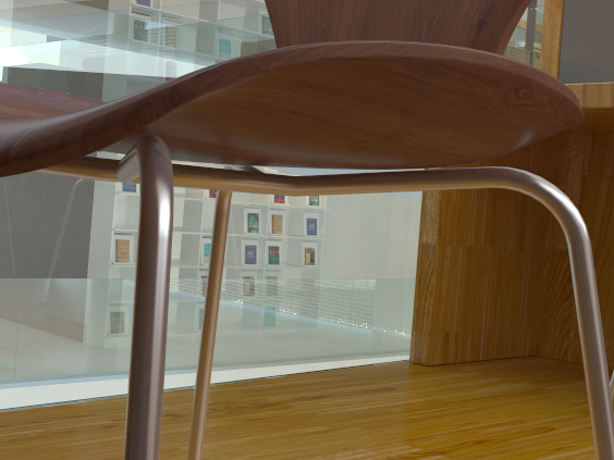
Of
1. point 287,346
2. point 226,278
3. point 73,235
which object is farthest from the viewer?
point 287,346

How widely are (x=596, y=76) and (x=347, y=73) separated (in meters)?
2.19

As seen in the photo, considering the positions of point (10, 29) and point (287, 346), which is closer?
point (10, 29)

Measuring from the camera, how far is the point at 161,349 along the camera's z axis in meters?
0.32

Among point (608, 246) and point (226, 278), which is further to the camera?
point (608, 246)

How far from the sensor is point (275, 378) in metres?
1.83

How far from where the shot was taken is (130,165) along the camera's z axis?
0.41 meters

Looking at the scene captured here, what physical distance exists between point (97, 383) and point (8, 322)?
201mm

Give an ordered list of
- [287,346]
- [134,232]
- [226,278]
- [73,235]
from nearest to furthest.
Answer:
[73,235]
[134,232]
[226,278]
[287,346]

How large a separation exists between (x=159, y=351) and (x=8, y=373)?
113cm

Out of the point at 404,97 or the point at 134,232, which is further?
the point at 134,232

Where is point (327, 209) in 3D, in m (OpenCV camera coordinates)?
(0.04, -0.04, 1.92)

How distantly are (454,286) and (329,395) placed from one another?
57cm

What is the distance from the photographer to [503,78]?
407 millimetres

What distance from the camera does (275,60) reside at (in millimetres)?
338

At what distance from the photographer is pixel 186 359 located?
1.65 m

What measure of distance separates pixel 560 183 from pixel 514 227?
19cm

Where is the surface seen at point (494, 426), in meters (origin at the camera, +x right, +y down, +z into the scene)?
(0.30, 0.31, 1.58)

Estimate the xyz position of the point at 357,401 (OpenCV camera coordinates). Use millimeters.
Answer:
(86, 295, 1682)

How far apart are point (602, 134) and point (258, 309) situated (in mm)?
1047

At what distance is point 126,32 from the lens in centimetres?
149

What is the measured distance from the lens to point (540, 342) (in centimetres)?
245

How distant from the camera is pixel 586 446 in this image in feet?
4.94
